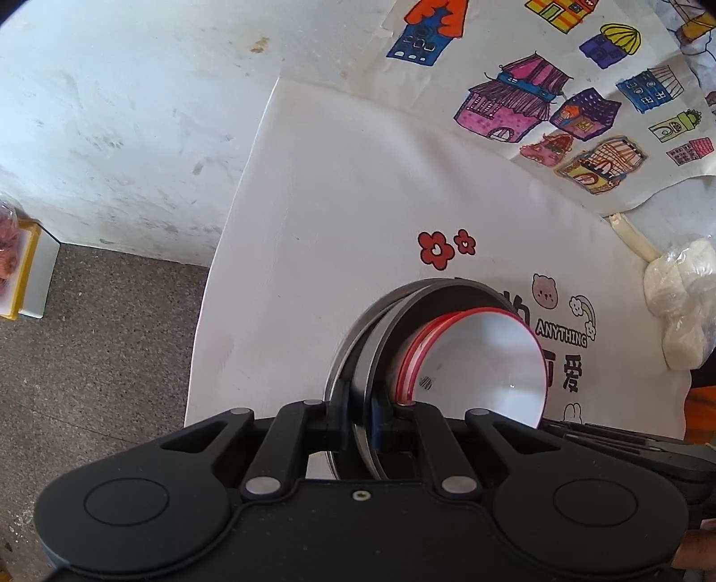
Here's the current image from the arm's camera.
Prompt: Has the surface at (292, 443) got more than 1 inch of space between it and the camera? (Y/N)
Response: Y

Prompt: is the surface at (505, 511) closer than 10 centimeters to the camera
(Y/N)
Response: Y

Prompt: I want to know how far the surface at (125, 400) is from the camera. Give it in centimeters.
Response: 64 centimeters

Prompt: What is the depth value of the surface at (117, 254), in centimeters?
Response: 69 centimeters

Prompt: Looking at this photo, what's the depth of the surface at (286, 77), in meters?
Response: 0.23 meters

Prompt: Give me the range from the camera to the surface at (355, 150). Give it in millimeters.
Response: 235 millimeters

